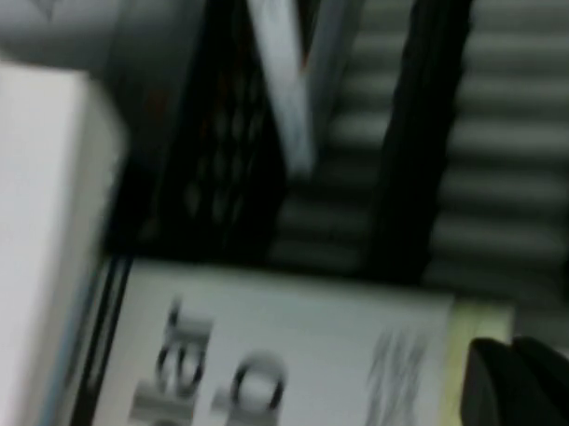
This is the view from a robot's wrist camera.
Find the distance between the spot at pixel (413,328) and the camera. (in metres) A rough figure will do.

approx. 0.16 metres

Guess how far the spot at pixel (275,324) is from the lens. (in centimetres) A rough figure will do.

approx. 17 centimetres

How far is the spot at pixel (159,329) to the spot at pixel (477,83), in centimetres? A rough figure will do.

approx. 19 centimetres

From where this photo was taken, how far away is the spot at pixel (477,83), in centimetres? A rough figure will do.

approx. 28 centimetres

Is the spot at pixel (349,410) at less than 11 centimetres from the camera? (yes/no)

no

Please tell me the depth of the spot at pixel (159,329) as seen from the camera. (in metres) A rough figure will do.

approx. 0.18 metres

